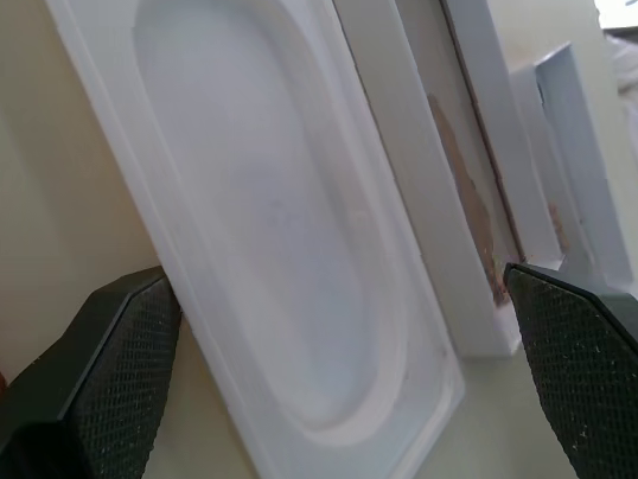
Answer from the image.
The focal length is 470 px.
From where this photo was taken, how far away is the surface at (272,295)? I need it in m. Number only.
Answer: 0.116
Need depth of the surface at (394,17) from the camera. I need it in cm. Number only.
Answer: 15.3
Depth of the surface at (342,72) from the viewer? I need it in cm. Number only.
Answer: 14.4
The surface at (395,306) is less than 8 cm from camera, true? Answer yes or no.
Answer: no
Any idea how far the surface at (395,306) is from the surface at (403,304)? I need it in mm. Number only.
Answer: 3
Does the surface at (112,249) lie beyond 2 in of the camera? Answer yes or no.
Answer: yes
